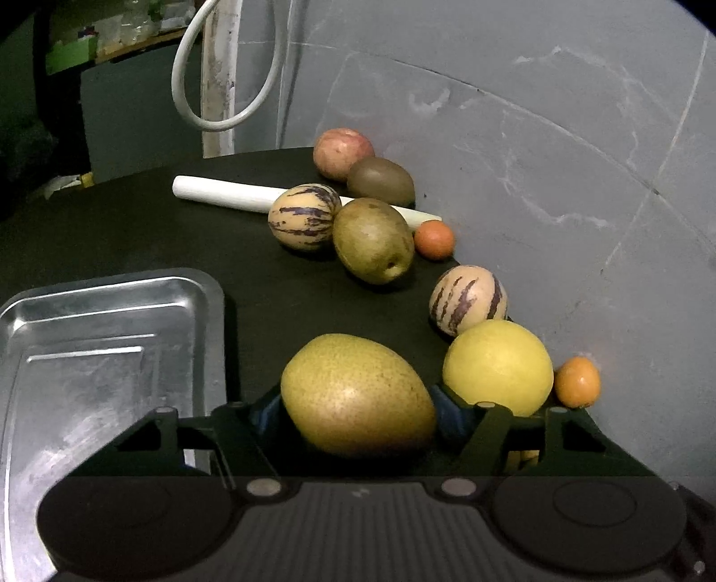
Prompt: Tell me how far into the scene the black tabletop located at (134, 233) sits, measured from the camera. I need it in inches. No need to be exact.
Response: 9 inches

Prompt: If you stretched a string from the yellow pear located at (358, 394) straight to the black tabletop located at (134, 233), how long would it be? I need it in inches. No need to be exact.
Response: 10 inches

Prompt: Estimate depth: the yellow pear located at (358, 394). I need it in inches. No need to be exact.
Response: 5 inches

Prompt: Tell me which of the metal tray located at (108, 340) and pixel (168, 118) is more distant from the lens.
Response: pixel (168, 118)

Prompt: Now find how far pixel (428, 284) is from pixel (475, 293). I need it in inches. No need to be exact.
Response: 3 inches

